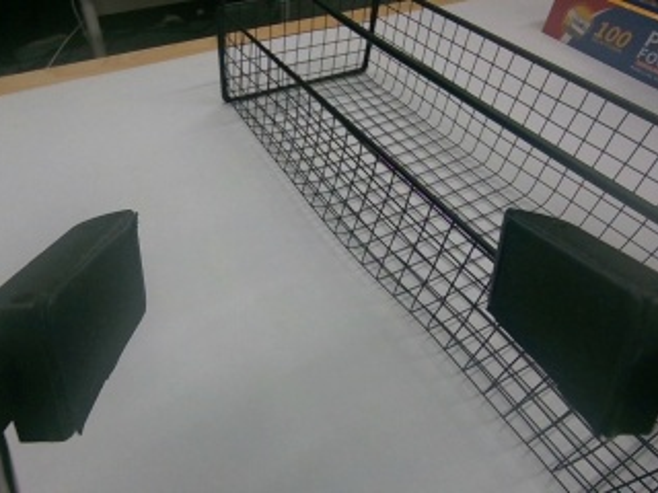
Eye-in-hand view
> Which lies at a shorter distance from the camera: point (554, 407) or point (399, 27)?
point (554, 407)
